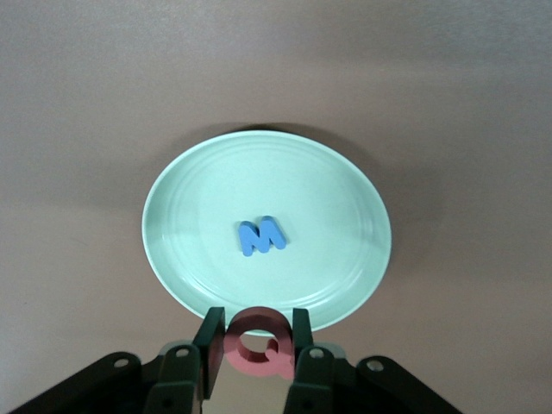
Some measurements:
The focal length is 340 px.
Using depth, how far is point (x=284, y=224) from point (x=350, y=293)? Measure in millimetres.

87 millimetres.

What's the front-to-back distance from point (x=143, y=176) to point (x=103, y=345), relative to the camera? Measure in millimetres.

110 millimetres.

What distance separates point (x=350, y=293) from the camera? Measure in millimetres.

297 millimetres.

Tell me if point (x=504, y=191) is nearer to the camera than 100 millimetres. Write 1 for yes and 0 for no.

0

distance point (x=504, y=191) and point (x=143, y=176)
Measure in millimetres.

290 millimetres.

